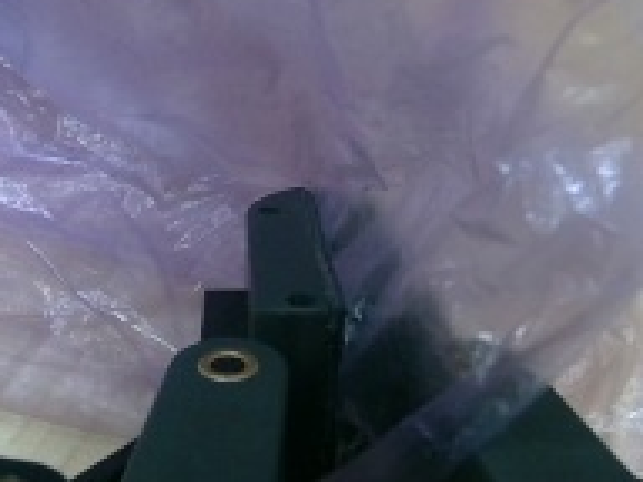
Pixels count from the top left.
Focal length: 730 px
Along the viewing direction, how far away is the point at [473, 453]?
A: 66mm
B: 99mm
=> A
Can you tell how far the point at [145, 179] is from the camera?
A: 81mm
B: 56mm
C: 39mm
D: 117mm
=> D
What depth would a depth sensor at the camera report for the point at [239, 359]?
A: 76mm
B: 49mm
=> A
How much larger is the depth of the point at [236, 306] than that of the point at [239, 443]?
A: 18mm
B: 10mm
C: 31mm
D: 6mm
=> C
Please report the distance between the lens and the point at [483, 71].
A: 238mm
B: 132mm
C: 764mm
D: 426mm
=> B
